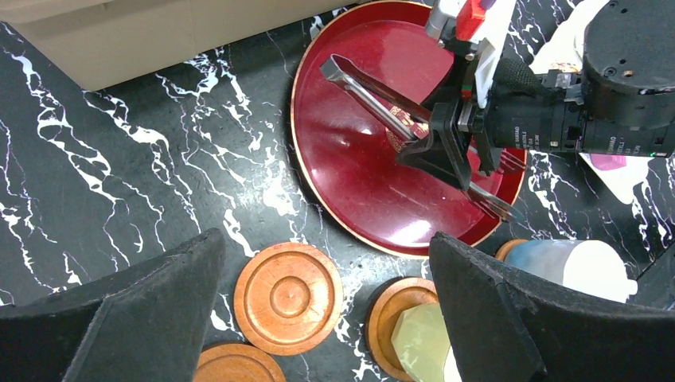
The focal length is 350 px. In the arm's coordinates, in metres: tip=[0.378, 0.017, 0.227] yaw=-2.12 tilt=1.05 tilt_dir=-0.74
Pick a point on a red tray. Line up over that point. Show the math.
Red tray: pixel (392, 204)
Where the gripper would land: (264, 240)
Error right in the picture ≈ 0.143 m
Error up in the picture ≈ 0.041 m
Picture right, in the arm's axes = (cos(yaw), sin(yaw)) = (cos(-2.12), sin(-2.12)) = (-0.522, -0.853)
Picture up, in the arm's axes = (-sin(yaw), cos(yaw)) = (0.853, -0.522)
Move = error right * picture right + error up * picture up = 0.143 * (-0.522, -0.853) + 0.041 * (0.853, -0.522) = (-0.040, -0.143) m
Target = tip + move = (0.378, 0.017) + (-0.040, -0.143) = (0.338, -0.126) m
Length of the move = sqrt((-0.040)^2 + (-0.143)^2) = 0.148 m
Lined up before moving (within 0.02 m)? 0.148 >= 0.02, so no
